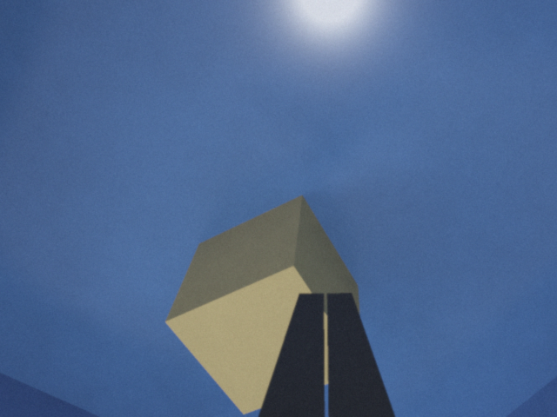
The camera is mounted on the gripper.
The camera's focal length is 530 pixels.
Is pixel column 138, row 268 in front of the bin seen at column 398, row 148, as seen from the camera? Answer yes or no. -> no
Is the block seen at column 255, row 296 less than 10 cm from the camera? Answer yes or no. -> no
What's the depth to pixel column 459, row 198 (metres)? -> In camera coordinates, pixel column 459, row 198 has a depth of 0.186 m.
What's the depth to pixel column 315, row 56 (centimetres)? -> Relative to the camera, pixel column 315, row 56 sits at a depth of 16.8 cm.
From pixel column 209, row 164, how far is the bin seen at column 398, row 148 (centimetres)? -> Pixel column 209, row 164 and the bin seen at column 398, row 148 sit about 6.7 cm from each other.
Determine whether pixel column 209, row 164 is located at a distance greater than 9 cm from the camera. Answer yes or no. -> yes
